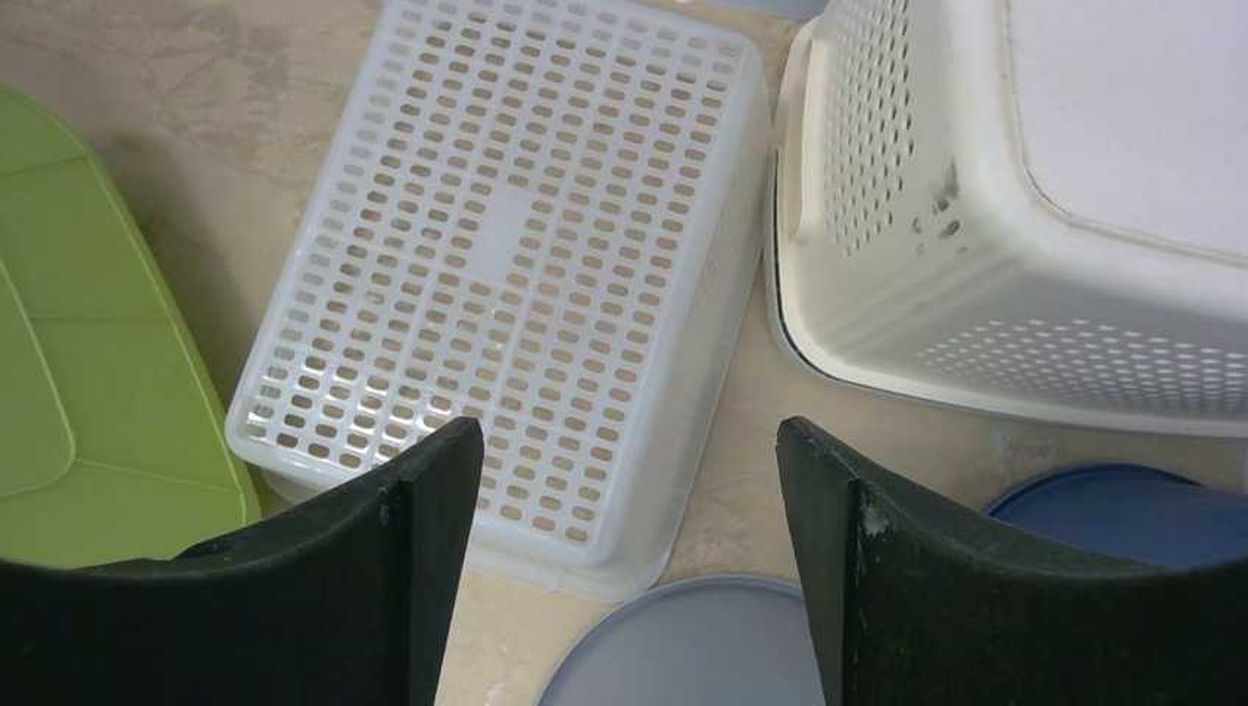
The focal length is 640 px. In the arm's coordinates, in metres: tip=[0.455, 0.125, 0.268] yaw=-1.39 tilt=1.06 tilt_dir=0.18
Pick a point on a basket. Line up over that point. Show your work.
Basket: pixel (509, 265)
Spot straight below the gripper: (636, 448)
Gap right in the image ≈ -0.060 m
Gap up in the image ≈ 0.086 m
Image right, in the arm's axes = (cos(yaw), sin(yaw)) = (cos(-1.39), sin(-1.39)) = (0.180, -0.984)
Image up, in the arm's axes = (-sin(yaw), cos(yaw)) = (0.984, 0.180)
Move = gap right × image right + gap up × image up = -0.060 × (0.180, -0.984) + 0.086 × (0.984, 0.180) = (0.074, 0.075) m
Goal = tip + move = (0.455, 0.125) + (0.074, 0.075) = (0.529, 0.200) m
Distance to move = √(0.074² + 0.075²) = 0.105 m
Lined up before the move (within 0.02 m)? 0.105 ≥ 0.02, so no
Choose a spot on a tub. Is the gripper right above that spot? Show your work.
Tub: pixel (89, 383)
Spot straight below the gripper: (636, 448)
Gap right in the image ≈ -0.329 m
Gap up in the image ≈ 0.042 m
Image right, in the arm's axes = (cos(yaw), sin(yaw)) = (cos(-1.39), sin(-1.39)) = (0.180, -0.984)
Image up, in the arm's axes = (-sin(yaw), cos(yaw)) = (0.984, 0.180)
Move = gap right × image right + gap up × image up = -0.329 × (0.180, -0.984) + 0.042 × (0.984, 0.180) = (-0.018, 0.331) m
Goal = tip + move = (0.455, 0.125) + (-0.018, 0.331) = (0.437, 0.456) m
Distance to move = √((-0.018)² + 0.331²) = 0.331 m
Lined up (within 0.02 m)? 0.331 ≥ 0.02, so no
